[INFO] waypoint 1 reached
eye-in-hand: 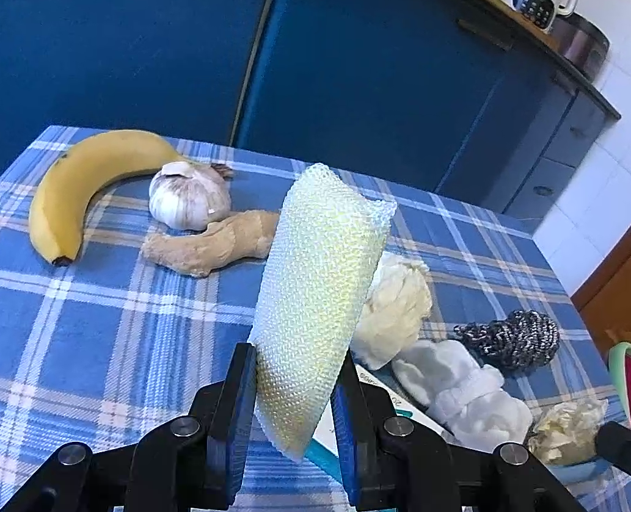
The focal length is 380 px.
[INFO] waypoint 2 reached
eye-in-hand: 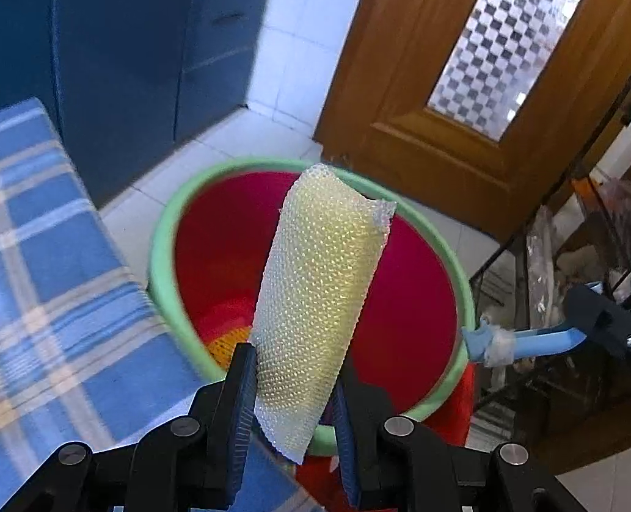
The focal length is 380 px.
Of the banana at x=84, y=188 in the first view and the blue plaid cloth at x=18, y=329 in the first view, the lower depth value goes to the blue plaid cloth.
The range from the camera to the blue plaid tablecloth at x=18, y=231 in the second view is 186 mm.
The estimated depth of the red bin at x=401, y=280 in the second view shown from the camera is 366 mm.
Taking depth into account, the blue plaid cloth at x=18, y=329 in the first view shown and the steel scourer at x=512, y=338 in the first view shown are 296 mm apart.
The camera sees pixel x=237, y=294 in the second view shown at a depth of 455 mm.
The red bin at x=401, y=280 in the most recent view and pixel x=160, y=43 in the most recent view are 768 mm apart.
